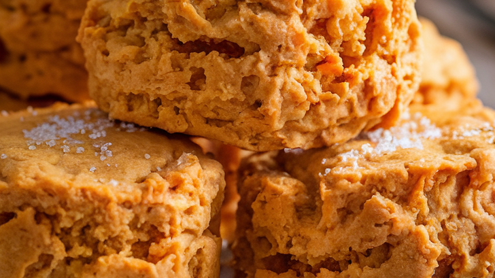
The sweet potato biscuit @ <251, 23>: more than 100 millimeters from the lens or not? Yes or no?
yes
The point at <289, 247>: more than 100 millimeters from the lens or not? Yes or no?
yes
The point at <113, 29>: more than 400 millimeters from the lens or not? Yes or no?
no
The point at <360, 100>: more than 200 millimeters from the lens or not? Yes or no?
yes
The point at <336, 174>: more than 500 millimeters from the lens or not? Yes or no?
no
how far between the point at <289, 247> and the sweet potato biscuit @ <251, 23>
45 millimeters
